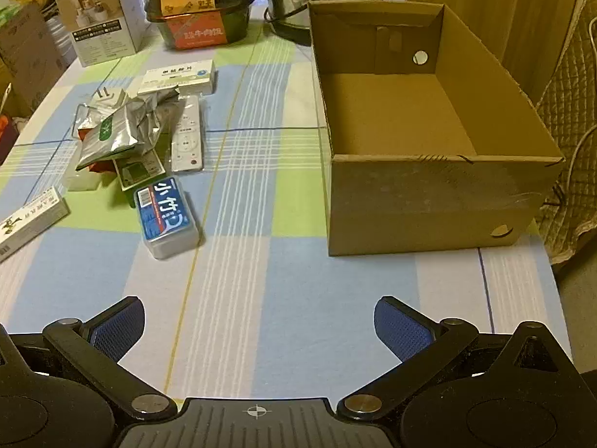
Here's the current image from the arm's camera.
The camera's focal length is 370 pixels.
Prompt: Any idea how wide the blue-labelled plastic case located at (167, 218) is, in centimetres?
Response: Around 5.4 centimetres

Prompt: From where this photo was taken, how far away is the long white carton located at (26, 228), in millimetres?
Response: Around 399 millimetres

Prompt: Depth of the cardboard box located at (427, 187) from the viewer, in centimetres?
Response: Around 26.5 centimetres

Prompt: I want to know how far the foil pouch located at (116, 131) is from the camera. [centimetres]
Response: Around 38.1 centimetres

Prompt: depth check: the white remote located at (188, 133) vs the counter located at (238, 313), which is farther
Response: The white remote

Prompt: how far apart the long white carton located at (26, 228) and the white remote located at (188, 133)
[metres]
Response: Around 0.249 metres

